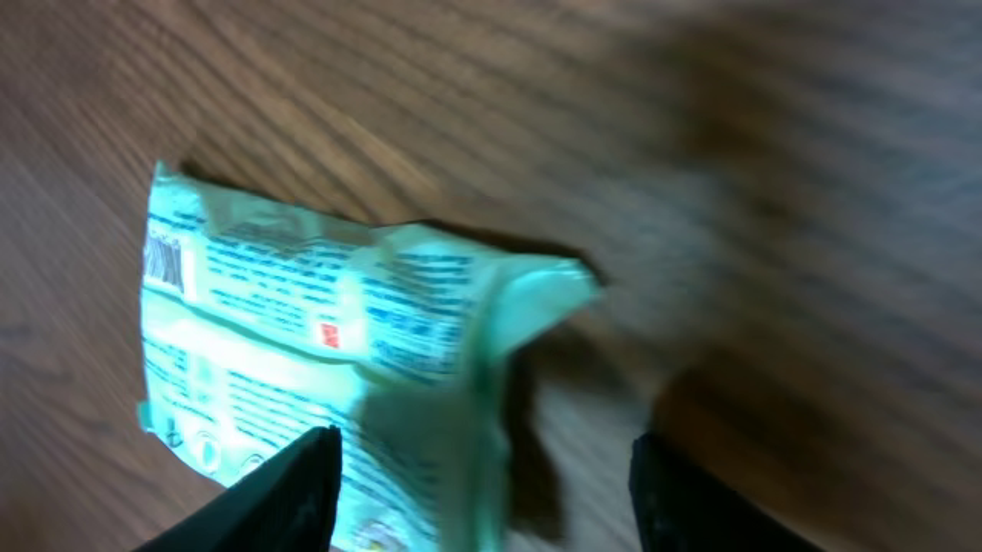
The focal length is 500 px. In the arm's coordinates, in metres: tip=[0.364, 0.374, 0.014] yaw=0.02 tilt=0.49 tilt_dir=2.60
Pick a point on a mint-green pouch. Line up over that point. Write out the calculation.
Mint-green pouch: pixel (326, 321)
Where the gripper would land: (501, 437)
Error right in the picture ≈ -0.036 m
Error up in the picture ≈ 0.023 m
Picture right, in the arm's axes = (cos(yaw), sin(yaw)) = (cos(0.02), sin(0.02)) = (1.000, 0.020)
Picture up, in the arm's axes = (-sin(yaw), cos(yaw)) = (-0.020, 1.000)
Move = error right · picture right + error up · picture up = -0.036 · (1.000, 0.020) + 0.023 · (-0.020, 1.000) = (-0.036, 0.022) m
Goal = tip + move = (0.364, 0.374) + (-0.036, 0.022) = (0.328, 0.396) m
Length of the move = √((-0.036)² + 0.022²) = 0.042 m
Already lined up (within 0.02 m)? 0.042 ≥ 0.02, so no
